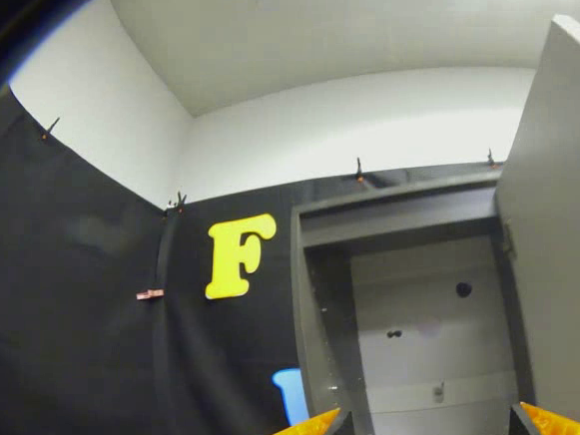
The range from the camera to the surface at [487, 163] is 37.0 inches.
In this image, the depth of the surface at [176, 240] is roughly 52.0 inches.
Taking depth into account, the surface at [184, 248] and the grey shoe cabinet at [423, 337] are 38.8 inches apart.
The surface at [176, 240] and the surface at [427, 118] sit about 46.9 inches from each other.
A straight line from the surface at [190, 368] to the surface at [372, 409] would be 25.8 inches long.
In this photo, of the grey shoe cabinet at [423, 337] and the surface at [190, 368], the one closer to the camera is the grey shoe cabinet at [423, 337].
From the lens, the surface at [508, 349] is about 20.5 inches away.
